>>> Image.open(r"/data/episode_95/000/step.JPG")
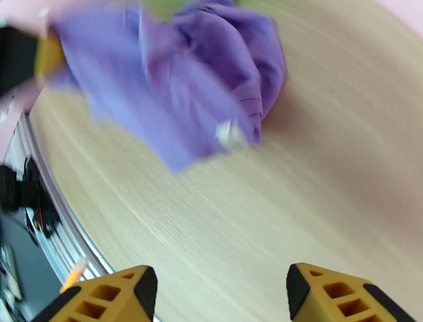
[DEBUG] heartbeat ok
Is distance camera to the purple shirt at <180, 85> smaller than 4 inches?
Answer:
nope
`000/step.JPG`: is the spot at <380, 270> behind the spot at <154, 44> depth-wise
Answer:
yep
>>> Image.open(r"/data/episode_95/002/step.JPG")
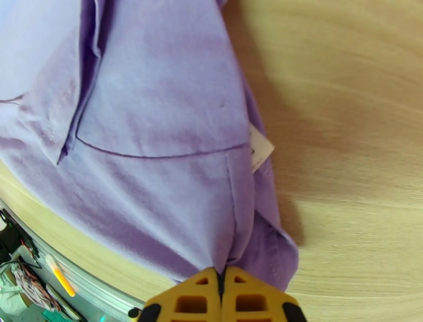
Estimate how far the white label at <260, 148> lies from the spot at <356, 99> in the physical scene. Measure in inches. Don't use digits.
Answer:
two inches
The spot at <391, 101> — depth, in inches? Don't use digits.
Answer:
three inches
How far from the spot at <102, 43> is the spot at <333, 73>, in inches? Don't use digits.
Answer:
five inches
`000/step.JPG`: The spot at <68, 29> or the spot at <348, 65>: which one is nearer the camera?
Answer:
the spot at <68, 29>
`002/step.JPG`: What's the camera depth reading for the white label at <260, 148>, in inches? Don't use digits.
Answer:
four inches
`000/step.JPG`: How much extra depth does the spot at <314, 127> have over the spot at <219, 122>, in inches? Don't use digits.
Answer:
four inches
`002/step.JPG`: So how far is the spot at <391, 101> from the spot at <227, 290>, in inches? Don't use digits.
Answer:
four inches
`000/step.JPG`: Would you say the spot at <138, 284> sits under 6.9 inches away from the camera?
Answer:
yep
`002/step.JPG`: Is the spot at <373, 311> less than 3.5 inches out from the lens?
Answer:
nope
